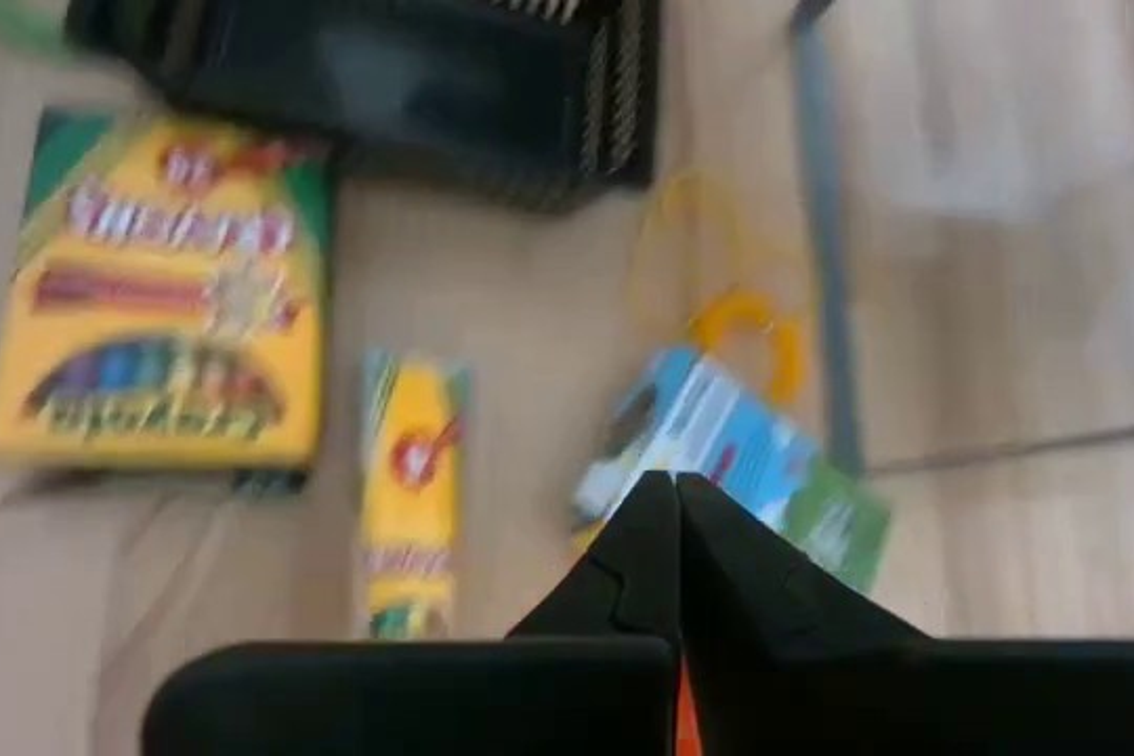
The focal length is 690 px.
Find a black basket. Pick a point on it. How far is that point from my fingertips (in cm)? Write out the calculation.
Where the fingertips would meet: pixel (682, 497), depth ≈ 10.9 cm
Black basket: pixel (484, 95), depth ≈ 25.6 cm
Ahead = object depth − fingertip depth = 25.6 − 10.9 = 14.7 cm
Right of the fingertips ≈ -6.0 cm
Down from the fingertips ≈ -12.6 cm
Straight-line distance = √(ahead² + right² + down²) = √(14.7² + (-6.0)² + (-12.6)²) = 20.3 cm
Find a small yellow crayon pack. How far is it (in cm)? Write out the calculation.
Position in the image: (418, 387)
Opposite edges: (365, 495), (459, 497)
Apparent span = √((459 − 365)² + (497 − 495)²) = 94 px
Real span ≈ 2.7 cm
Depth = focal length × real span ÷ apparent span = 690 × 2.7 ÷ 94 = 19.8 cm
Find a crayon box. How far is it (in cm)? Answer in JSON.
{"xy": [694, 427], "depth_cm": 22.6}
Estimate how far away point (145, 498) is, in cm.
19.1
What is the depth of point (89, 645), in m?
0.179
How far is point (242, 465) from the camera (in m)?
0.184
